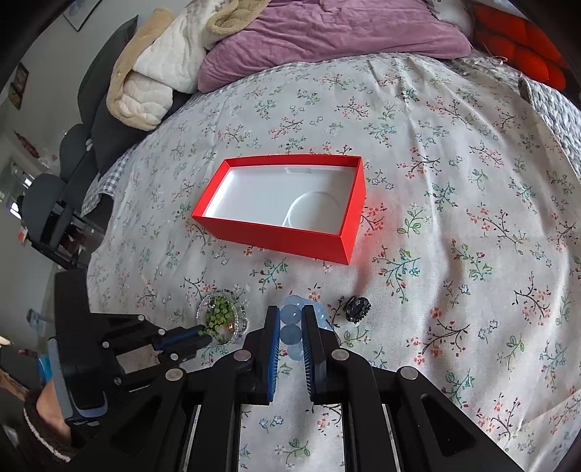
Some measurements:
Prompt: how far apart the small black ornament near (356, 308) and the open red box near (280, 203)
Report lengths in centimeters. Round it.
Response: 13 centimeters

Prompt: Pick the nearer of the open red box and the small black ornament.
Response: the small black ornament

